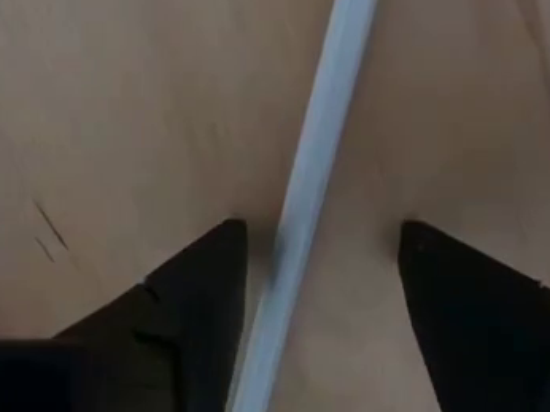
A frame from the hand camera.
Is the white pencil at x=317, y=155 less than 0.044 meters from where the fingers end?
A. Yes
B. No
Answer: A.
